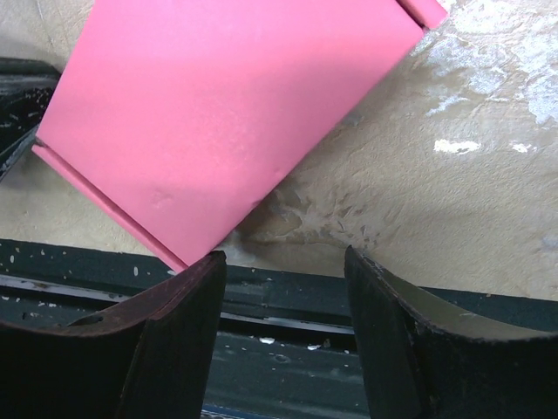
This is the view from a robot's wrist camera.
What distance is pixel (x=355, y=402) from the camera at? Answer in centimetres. About 18.3 centimetres.
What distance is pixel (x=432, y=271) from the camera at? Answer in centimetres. About 14.6 centimetres.
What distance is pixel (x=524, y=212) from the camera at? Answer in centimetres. About 12.8 centimetres.
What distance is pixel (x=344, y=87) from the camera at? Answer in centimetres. About 9.9 centimetres.
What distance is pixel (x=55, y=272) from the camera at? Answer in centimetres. About 19.9 centimetres.
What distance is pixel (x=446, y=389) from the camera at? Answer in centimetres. About 6.0 centimetres.
